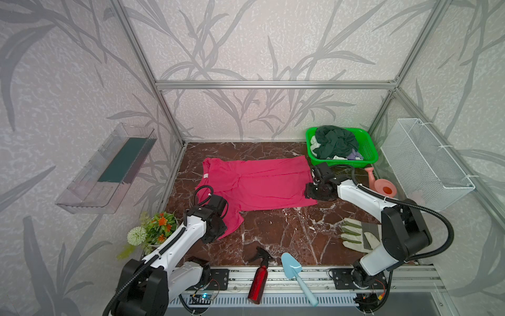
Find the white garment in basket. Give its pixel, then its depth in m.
(314, 144), 1.186 m
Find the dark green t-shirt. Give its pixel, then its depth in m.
(334, 140), 1.065 m
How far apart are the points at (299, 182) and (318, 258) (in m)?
0.372
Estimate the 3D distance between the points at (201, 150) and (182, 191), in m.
0.297
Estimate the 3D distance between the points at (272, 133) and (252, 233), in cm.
63.2
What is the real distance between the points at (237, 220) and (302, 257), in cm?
32.0
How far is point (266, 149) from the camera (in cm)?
121.1
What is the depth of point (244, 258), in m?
0.803
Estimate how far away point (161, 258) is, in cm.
44.1
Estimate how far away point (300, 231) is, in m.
0.877
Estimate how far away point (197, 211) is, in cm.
60.9
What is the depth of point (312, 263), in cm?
79.1
